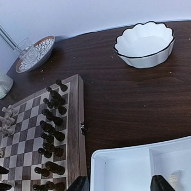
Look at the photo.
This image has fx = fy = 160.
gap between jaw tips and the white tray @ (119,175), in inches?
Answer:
That's about 6 inches.
